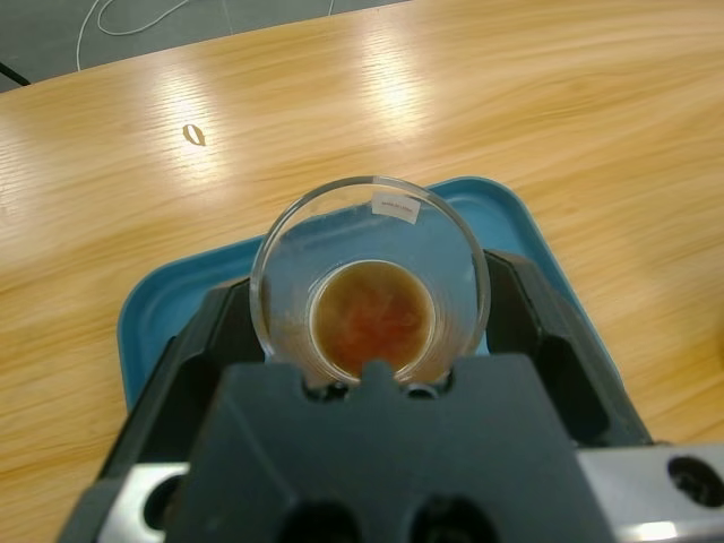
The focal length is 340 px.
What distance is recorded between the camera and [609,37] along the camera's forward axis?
0.271 meters

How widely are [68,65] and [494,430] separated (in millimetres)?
1897

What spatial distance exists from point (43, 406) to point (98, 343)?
0.041m

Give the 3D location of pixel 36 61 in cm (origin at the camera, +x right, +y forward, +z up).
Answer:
(-130.6, 124.2, 91.0)

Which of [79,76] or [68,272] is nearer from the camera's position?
[68,272]

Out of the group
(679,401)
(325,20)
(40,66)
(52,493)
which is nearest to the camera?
(52,493)

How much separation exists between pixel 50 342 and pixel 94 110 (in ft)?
0.540

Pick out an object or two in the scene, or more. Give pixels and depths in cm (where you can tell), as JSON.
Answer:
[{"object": "teal tray", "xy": [158, 317], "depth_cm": 18.8}, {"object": "clear drinking glass", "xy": [371, 296]}]

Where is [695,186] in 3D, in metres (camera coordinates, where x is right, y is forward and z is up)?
(0.227, 0.229, 0.075)

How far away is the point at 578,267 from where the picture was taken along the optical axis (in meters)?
0.207

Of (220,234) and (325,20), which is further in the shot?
(325,20)

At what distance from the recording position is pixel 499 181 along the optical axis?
0.224 m

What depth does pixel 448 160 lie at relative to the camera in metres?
0.228

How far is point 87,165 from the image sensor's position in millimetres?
219

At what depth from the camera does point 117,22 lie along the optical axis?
51.76 inches

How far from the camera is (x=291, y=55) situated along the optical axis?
0.827 ft

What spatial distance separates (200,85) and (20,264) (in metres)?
0.165

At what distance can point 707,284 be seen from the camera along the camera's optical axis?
8.12 inches
